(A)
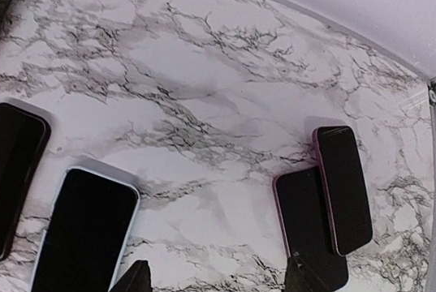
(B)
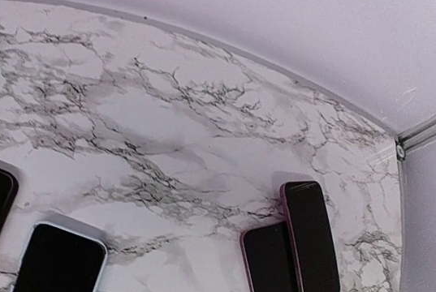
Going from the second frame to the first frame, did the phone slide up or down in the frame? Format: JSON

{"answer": "up"}

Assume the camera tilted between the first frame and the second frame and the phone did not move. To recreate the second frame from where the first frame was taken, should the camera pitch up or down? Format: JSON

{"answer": "up"}

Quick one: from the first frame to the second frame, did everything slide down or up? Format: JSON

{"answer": "down"}

